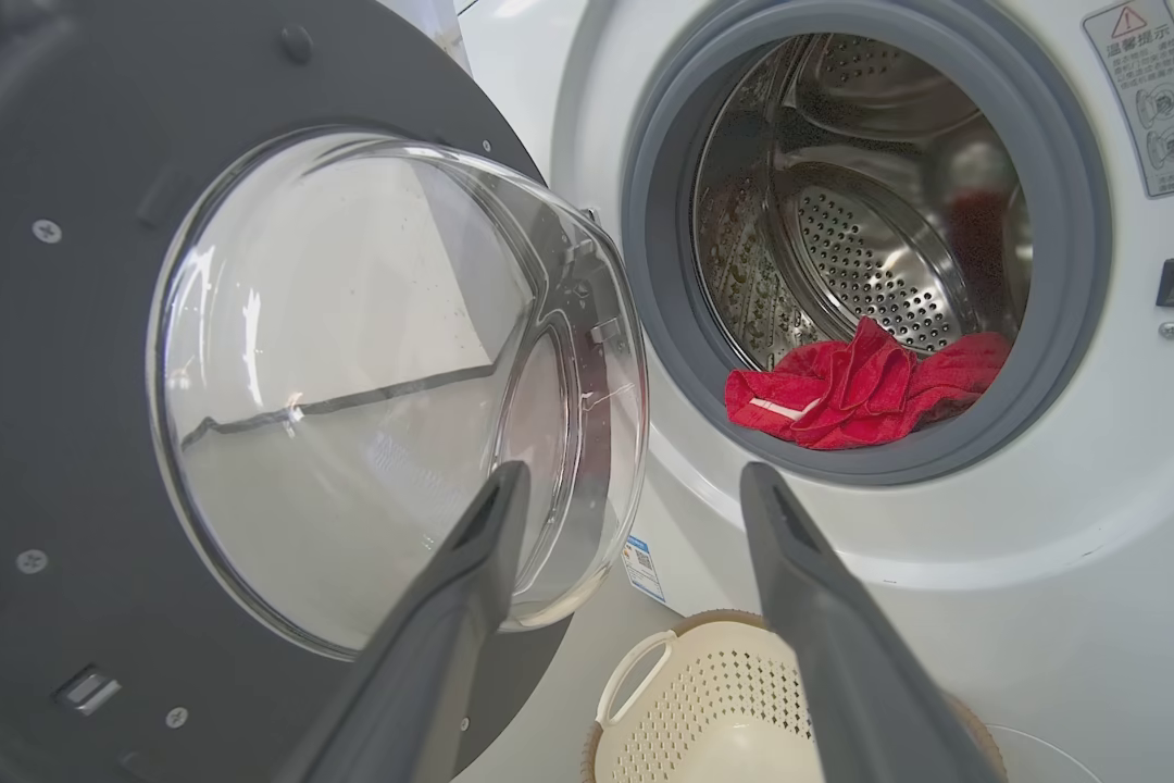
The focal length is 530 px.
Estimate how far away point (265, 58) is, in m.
0.211
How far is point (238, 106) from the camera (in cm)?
20.1
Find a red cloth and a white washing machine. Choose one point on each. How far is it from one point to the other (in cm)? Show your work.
Red cloth: pixel (848, 395), depth ≈ 41.1 cm
White washing machine: pixel (1070, 534), depth ≈ 28.3 cm
Offset across the image ≈ 10.1 cm
Depth offset = 41.1 - 28.3 = 12.8 cm
Distance = √(offset across the image² + depth offset²) = √(10.1² + 12.8²) = 16.3 cm
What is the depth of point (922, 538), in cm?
36.0
